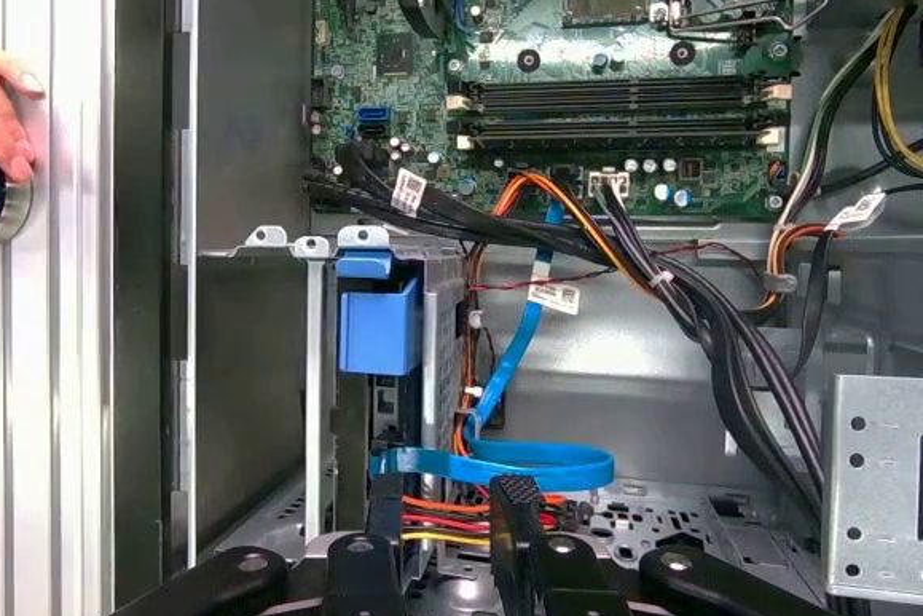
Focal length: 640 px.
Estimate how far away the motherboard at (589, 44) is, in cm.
32.6
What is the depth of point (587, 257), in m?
0.277
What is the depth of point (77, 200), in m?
0.419
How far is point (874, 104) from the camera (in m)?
0.277
